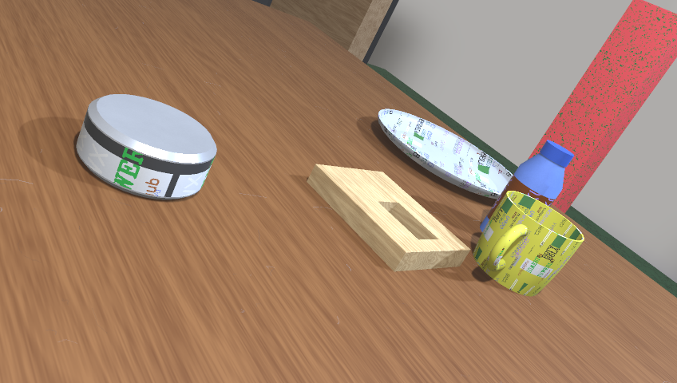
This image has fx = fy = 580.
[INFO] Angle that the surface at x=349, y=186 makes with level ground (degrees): 0
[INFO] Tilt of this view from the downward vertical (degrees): 69
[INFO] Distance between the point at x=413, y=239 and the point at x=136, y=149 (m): 0.217
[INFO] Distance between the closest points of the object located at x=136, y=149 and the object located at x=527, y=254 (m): 0.231
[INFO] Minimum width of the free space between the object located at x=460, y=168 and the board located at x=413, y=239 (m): 0.116
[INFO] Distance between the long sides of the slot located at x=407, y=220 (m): 0.028
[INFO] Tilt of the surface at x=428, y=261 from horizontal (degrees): 90
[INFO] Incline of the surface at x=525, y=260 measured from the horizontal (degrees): 87
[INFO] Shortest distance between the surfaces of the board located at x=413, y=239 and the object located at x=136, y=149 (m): 0.111
